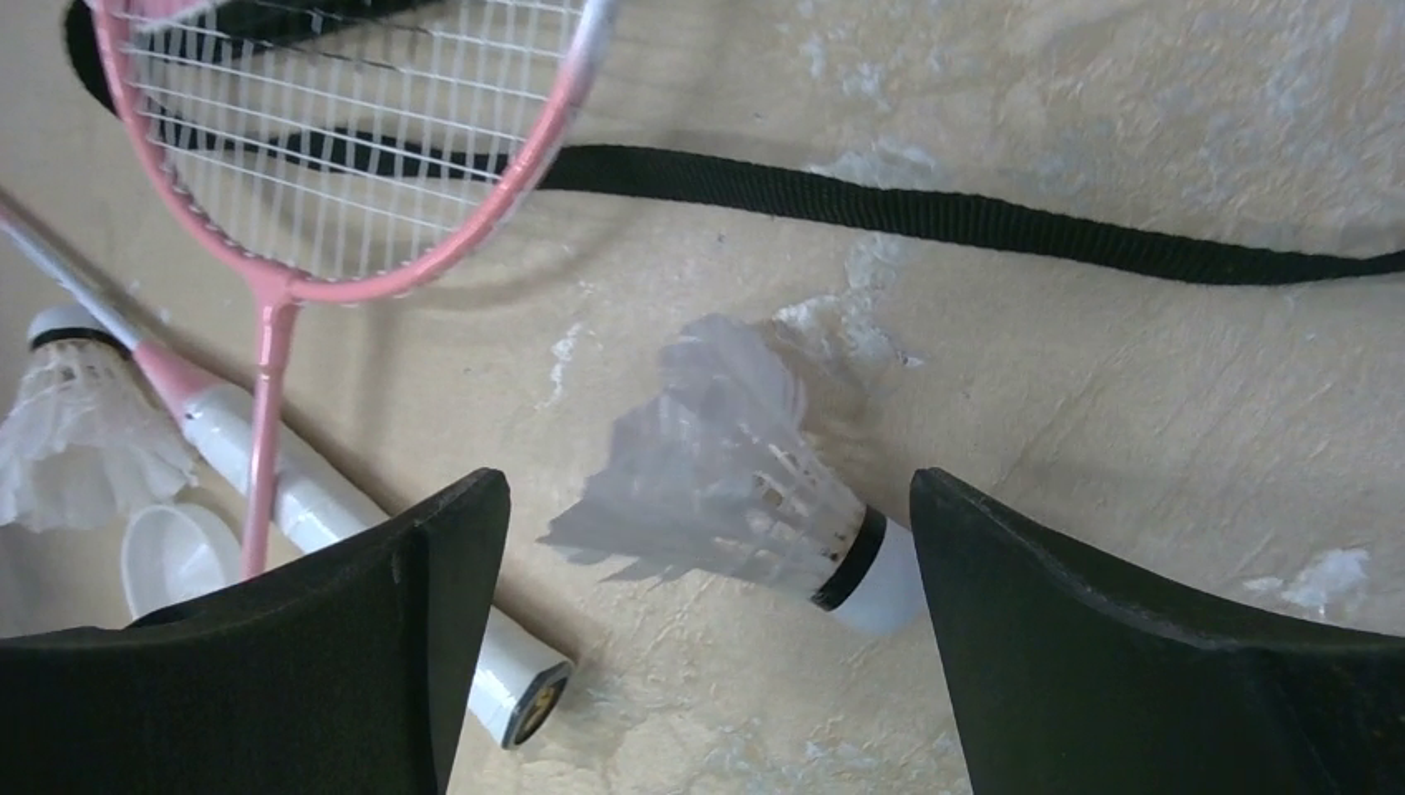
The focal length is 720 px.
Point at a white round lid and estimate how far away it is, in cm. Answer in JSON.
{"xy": [178, 542], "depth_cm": 28.8}
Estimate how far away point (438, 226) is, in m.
0.220
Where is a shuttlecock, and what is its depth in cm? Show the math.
Position in the image: (70, 484)
Edge pixels: (97, 323), (97, 527)
Span in pixels = 527 - 323 = 204 px
Physical span ≈ 8.1 cm
Distance from the camera = focal length * physical span / span in pixels = 720 * 8.1 / 204 = 28.6 cm
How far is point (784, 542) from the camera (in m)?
0.158
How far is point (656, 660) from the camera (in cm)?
21.0
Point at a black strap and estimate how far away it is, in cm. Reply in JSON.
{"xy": [637, 173], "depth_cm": 18.3}
